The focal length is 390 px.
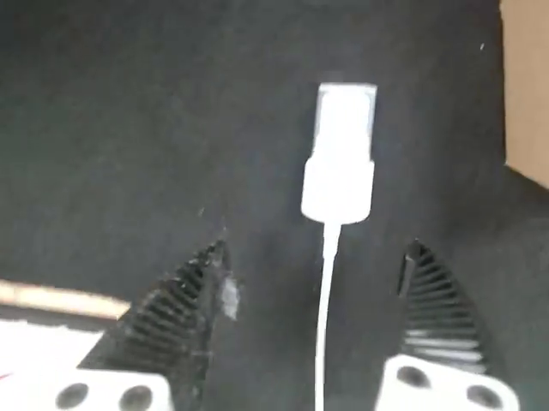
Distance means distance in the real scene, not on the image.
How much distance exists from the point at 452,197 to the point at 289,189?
66 mm

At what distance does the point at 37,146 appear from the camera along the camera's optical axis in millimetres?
139

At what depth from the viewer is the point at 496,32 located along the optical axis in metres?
0.136

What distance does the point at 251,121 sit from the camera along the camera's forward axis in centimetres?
14.0

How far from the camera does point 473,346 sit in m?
0.082

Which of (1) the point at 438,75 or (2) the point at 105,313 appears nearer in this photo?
(1) the point at 438,75

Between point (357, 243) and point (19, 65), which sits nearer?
point (19, 65)

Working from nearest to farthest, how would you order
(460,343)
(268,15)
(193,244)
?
(460,343)
(268,15)
(193,244)

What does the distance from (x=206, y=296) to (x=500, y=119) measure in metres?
0.125

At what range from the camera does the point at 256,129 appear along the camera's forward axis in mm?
142

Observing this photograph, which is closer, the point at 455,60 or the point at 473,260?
the point at 455,60

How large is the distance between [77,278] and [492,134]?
0.566 feet

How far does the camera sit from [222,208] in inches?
5.97

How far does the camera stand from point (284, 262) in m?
0.162

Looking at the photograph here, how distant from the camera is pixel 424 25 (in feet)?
0.437

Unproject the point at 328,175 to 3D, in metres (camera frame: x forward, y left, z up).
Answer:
(0.135, -0.020, 0.009)

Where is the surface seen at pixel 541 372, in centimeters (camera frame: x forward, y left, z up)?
(19.4, -13.6, -8.6)

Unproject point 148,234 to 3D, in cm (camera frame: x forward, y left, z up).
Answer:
(15.3, 4.8, -1.3)

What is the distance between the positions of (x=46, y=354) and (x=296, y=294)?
0.112 meters

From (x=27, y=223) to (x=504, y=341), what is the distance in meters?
0.215

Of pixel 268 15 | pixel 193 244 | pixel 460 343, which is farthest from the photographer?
pixel 193 244

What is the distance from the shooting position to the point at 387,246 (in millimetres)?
162

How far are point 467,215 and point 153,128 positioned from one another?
0.421ft
